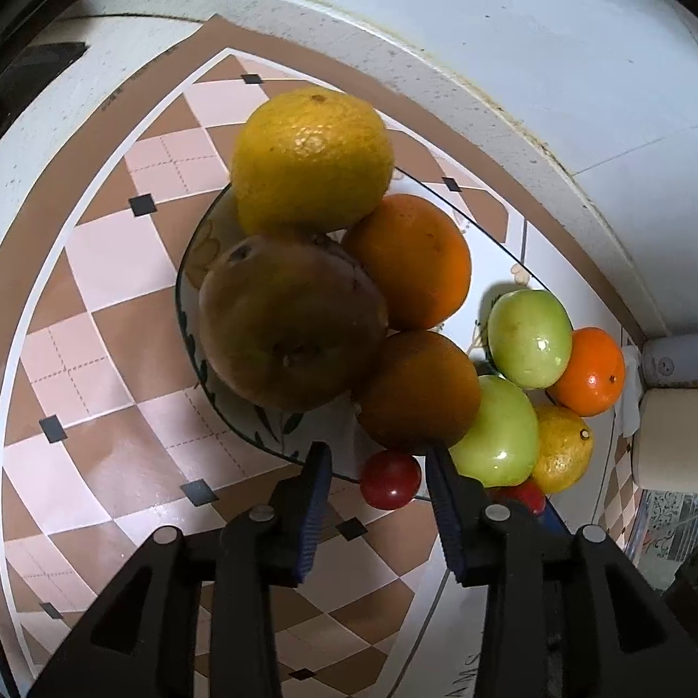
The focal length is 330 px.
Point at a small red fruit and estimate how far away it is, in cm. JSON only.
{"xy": [390, 479], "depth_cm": 12.1}
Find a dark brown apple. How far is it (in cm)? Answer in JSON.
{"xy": [291, 322], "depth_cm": 8.7}
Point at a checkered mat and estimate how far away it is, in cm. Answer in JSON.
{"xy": [122, 333], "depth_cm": 11.8}
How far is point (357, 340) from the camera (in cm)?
10.1
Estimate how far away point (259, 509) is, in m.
0.074
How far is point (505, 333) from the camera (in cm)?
17.1
